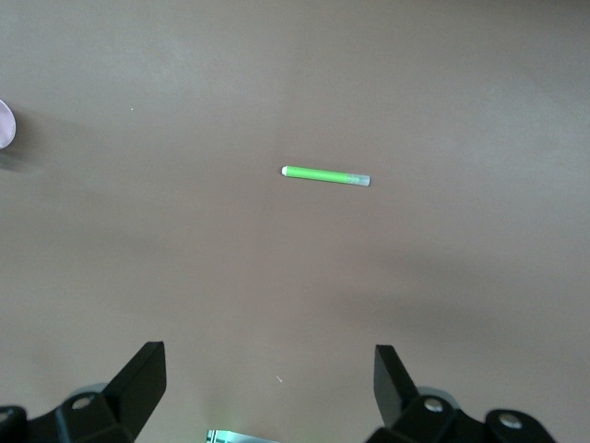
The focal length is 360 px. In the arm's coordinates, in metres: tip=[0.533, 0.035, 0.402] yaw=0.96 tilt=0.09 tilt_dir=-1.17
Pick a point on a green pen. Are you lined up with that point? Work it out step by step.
Green pen: pixel (324, 174)
Where the gripper would land: (299, 212)
Gap right in the picture: about 0.040 m
Gap up in the picture: about 0.058 m
Picture right, in the arm's axes = (cos(yaw), sin(yaw)) = (cos(0.96), sin(0.96)) = (0.574, 0.819)
Picture up, in the arm's axes = (-sin(yaw), cos(yaw)) = (-0.819, 0.574)
Move = gap right * picture right + gap up * picture up = 0.040 * (0.574, 0.819) + 0.058 * (-0.819, 0.574) = (-0.025, 0.066) m
Target = tip + move = (0.533, 0.035) + (-0.025, 0.066) = (0.508, 0.101) m
Distance to move = sqrt((-0.025)^2 + 0.066^2) = 0.071 m
Lined up (within 0.02 m)? 0.071 >= 0.02, so no
